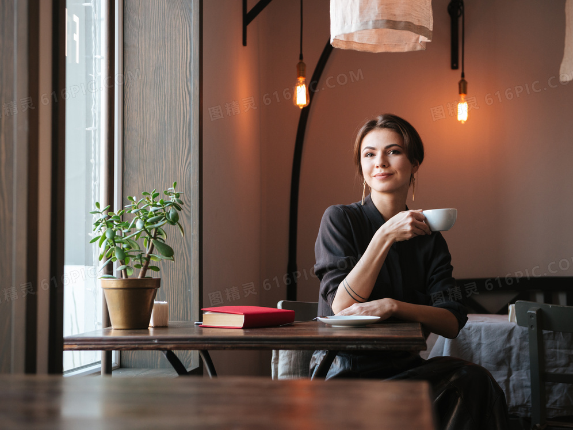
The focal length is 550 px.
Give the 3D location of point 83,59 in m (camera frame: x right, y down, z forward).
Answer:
(-0.75, -0.58, 2.00)

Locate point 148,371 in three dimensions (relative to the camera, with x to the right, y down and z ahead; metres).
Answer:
(-0.56, 0.64, 2.21)

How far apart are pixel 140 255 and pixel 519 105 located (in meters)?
3.85

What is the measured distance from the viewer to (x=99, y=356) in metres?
2.06

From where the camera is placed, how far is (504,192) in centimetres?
444

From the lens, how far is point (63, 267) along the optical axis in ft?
4.20

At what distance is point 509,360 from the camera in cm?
258

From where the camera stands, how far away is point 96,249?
2.04 meters

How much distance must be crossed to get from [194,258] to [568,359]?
1753 mm

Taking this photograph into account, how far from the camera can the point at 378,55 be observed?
4534 millimetres

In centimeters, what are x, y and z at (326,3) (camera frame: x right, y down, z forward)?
(34, -177, 458)

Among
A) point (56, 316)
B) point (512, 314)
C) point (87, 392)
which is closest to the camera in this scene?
point (87, 392)

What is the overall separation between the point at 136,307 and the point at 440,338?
1788mm

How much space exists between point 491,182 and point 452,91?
81 centimetres

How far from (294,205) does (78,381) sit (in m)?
3.96

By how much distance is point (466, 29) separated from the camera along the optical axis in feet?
14.9

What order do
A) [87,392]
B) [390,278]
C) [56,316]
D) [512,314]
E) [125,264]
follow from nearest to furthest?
[87,392] → [56,316] → [125,264] → [390,278] → [512,314]

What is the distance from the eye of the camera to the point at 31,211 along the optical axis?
3.91ft

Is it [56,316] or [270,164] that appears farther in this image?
[270,164]

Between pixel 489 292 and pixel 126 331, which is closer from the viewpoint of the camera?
pixel 126 331

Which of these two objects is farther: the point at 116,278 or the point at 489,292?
the point at 489,292

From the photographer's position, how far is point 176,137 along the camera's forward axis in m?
2.47

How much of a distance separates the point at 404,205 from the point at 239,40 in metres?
2.04
